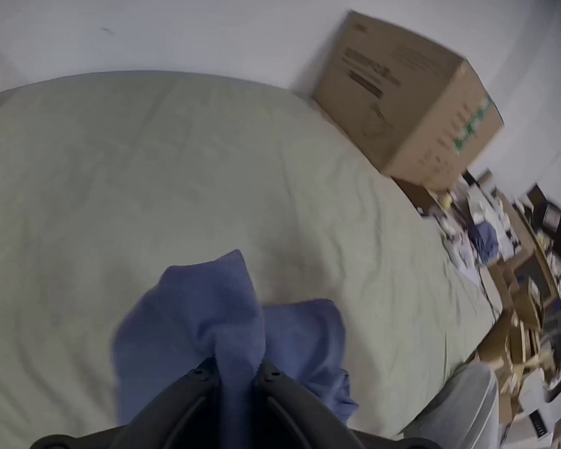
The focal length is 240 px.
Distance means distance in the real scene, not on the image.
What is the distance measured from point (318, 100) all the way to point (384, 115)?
1.346 ft

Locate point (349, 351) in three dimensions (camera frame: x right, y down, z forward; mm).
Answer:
(105, 177, 305)

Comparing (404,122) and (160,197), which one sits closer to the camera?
(160,197)

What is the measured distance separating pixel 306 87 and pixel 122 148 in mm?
963

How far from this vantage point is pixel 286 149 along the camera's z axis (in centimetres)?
59.2

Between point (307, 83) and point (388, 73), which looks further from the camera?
point (307, 83)

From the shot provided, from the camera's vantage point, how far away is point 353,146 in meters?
0.824

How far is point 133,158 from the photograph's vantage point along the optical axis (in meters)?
0.377

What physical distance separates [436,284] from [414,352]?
0.229m

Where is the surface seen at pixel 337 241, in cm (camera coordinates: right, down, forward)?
(10.7, 2.9, 44.0)

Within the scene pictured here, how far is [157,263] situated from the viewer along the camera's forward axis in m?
0.274

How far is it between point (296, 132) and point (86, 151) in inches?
21.88

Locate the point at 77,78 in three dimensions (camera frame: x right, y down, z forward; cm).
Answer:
(-68.6, -57.5, 55.4)

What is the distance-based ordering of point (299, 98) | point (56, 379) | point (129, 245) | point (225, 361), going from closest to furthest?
point (225, 361) < point (56, 379) < point (129, 245) < point (299, 98)

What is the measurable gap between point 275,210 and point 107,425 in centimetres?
39.6

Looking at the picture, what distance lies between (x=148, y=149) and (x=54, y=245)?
0.258 meters

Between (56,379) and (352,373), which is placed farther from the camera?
(352,373)

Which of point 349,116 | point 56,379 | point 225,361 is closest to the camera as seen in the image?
point 225,361

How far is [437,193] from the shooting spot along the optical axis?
98.6 cm

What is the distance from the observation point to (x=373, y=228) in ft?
1.702

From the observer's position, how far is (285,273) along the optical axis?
1.135 ft

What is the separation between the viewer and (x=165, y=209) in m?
0.332

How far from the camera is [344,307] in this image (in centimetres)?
35.1
